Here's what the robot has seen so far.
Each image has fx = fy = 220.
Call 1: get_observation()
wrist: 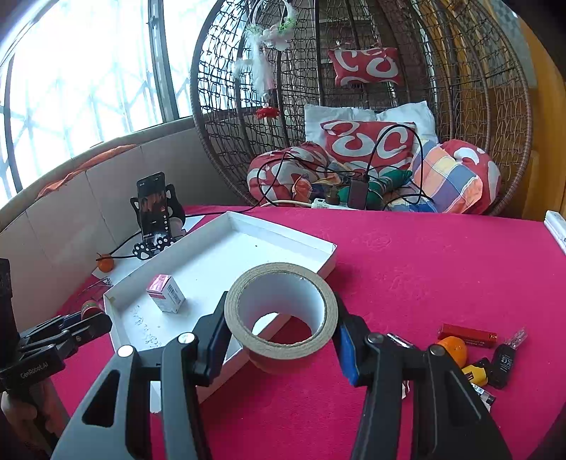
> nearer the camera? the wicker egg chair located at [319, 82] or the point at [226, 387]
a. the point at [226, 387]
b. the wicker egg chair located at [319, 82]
a. the point at [226, 387]
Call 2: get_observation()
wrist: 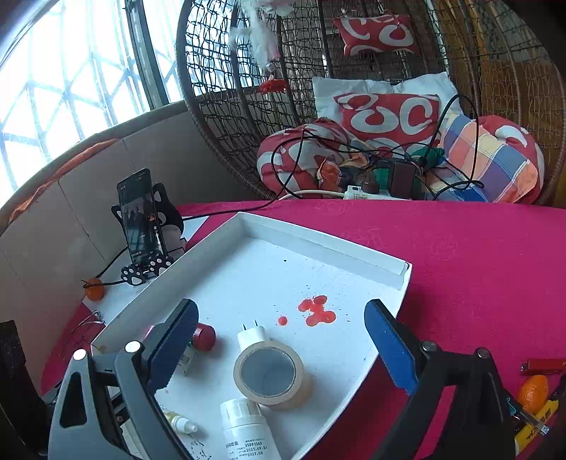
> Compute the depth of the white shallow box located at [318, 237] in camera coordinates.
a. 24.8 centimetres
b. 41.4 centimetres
a. 24.8 centimetres
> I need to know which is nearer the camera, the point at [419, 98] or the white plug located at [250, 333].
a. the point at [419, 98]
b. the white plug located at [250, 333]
b. the white plug located at [250, 333]
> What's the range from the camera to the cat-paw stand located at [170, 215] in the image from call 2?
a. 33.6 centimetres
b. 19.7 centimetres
a. 33.6 centimetres
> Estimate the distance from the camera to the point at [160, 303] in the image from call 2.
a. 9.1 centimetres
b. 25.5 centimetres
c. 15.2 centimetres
b. 25.5 centimetres
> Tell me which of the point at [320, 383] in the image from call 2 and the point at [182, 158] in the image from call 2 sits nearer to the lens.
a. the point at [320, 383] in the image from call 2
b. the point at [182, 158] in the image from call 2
a. the point at [320, 383] in the image from call 2
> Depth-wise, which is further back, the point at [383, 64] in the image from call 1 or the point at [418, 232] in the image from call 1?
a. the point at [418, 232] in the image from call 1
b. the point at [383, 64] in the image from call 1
b. the point at [383, 64] in the image from call 1
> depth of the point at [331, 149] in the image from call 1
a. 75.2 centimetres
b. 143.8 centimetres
a. 75.2 centimetres
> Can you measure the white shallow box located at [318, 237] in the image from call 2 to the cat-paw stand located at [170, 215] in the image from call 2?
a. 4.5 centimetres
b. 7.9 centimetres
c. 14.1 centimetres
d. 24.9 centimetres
d. 24.9 centimetres
